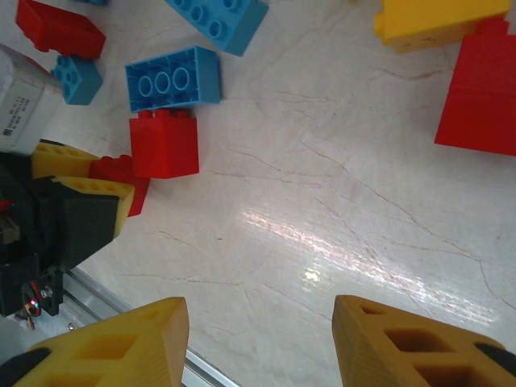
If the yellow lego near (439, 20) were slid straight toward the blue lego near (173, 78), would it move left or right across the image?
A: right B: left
B: left
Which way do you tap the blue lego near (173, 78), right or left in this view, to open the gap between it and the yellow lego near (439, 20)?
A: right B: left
B: left
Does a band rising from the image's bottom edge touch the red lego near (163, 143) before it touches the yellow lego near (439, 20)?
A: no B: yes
B: yes
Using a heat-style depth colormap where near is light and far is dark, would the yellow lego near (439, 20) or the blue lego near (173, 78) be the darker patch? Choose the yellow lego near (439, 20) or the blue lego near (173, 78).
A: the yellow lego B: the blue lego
B: the blue lego
